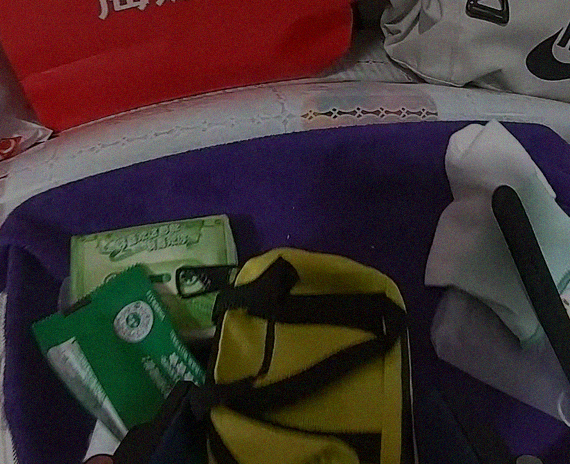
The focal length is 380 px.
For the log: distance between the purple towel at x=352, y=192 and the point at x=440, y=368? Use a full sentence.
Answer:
Measured point to point, the purple towel at x=352, y=192 and the point at x=440, y=368 are 9.9 centimetres apart.
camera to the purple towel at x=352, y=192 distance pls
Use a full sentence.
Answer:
In this image, the depth of the purple towel at x=352, y=192 is roughly 19.9 centimetres.
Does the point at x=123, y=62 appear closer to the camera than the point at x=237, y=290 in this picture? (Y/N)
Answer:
N
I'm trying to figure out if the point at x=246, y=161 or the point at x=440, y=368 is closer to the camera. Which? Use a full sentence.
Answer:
Between the point at x=246, y=161 and the point at x=440, y=368, the one closer to the camera is the point at x=440, y=368.
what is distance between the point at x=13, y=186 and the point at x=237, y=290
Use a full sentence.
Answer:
Going straight from the point at x=13, y=186 to the point at x=237, y=290 covers 13.8 centimetres.
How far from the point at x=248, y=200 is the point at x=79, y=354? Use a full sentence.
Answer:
Taking depth into account, the point at x=79, y=354 and the point at x=248, y=200 are 10.5 centimetres apart.
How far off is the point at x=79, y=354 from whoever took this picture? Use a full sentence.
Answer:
The distance from the camera to the point at x=79, y=354 is 12.2 centimetres.
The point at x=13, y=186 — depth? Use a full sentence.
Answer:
The image puts the point at x=13, y=186 at a depth of 16.4 centimetres.
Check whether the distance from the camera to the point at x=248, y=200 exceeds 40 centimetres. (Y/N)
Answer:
N
